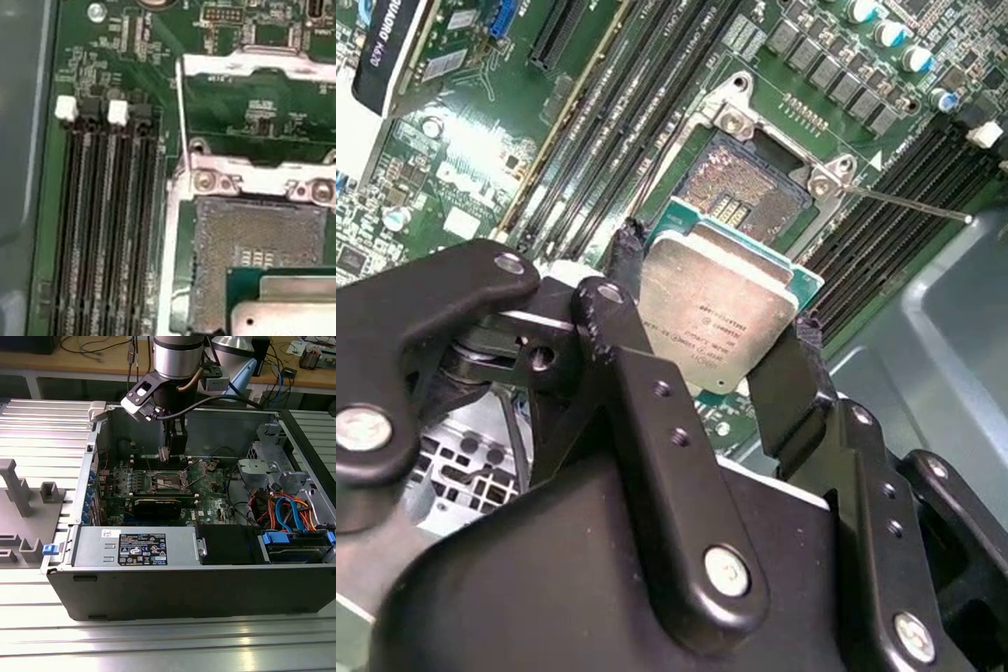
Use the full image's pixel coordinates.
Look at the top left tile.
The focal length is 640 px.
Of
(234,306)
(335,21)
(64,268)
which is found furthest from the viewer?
(64,268)

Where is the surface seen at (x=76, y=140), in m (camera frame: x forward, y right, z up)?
(0.266, -0.036, 0.012)

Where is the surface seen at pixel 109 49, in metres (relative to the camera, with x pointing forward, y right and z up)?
(0.266, -0.024, 0.049)

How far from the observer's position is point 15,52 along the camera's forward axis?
0.242m

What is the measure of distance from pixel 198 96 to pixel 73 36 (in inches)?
2.28

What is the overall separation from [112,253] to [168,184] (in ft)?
0.117

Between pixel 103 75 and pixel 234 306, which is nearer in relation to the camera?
pixel 234 306

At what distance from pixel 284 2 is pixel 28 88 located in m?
0.107

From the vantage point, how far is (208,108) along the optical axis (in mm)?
260

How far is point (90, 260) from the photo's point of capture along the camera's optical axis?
0.270 m

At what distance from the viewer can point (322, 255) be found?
0.829ft

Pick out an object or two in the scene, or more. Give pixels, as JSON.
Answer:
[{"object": "cpu cover", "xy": [271, 70]}]

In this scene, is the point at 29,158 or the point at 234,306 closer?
the point at 234,306

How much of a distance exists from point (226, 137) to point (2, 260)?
9.6cm

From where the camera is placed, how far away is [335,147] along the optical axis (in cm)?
25.1

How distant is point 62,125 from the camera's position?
0.260 meters

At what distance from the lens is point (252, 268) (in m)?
0.164

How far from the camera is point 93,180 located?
0.874ft
